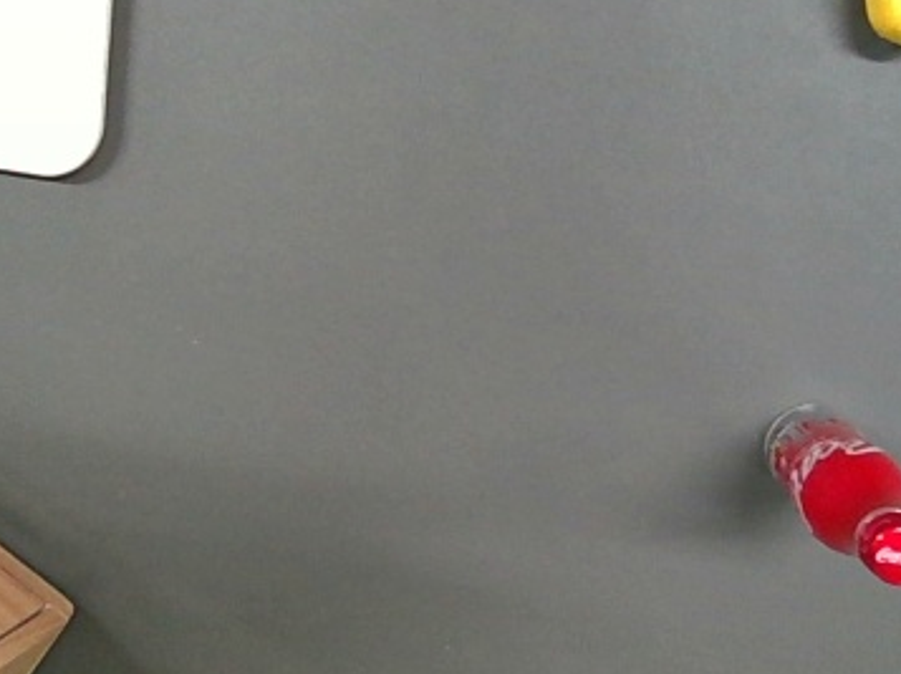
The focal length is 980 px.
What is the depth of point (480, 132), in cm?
54.9
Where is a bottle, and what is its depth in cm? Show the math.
Location: (849, 485)
Opposite edges: (814, 534), (889, 459)
Size in pixels = sqrt((889 - 814)**2 + (534 - 459)**2) = 106 px
Real size ~ 4.8 cm
Depth = focal length * real size / size in pixels = 980 * 4.8 / 106 = 44.4 cm
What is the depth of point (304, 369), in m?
0.583
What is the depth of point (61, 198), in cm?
58.0
